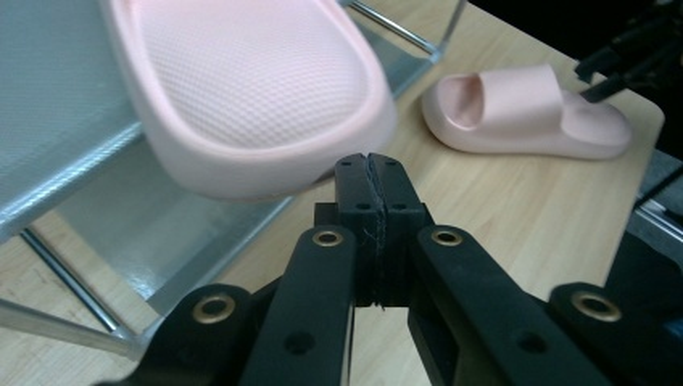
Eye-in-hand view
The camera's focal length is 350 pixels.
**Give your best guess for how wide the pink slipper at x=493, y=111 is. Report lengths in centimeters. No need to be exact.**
Roughly 9 cm

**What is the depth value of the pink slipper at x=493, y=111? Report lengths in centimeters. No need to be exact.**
Roughly 36 cm

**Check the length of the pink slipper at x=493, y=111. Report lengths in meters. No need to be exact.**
Roughly 0.25 m

